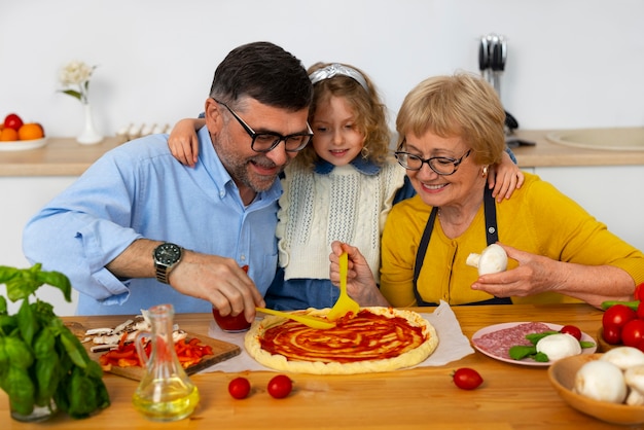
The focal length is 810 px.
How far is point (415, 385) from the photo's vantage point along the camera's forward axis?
157cm

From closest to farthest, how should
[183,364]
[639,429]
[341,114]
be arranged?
[639,429], [183,364], [341,114]

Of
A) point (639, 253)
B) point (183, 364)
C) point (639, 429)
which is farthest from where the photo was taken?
point (639, 253)

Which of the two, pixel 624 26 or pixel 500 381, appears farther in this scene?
pixel 624 26

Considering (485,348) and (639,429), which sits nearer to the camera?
(639,429)

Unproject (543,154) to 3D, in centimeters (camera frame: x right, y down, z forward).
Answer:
(89, -24, 325)

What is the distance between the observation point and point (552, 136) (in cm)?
366

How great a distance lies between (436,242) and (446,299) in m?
0.18

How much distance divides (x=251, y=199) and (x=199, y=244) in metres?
0.22

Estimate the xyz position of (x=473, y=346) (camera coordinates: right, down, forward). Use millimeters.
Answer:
(330, 285, 1758)

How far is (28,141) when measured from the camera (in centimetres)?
361

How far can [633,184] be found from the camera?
3252 millimetres

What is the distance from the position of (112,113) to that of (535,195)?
90.7 inches

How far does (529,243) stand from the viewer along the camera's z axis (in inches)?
90.0

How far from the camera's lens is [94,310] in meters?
2.35

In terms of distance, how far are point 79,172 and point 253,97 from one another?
4.52ft

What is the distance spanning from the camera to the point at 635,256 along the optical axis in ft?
6.81

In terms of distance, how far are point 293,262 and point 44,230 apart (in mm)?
864

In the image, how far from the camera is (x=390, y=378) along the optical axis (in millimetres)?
1605

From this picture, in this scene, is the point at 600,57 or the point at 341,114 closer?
the point at 341,114

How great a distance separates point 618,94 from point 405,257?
197 centimetres

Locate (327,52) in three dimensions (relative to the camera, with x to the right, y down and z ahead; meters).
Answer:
(0.03, -0.77, 3.82)

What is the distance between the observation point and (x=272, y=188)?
246cm
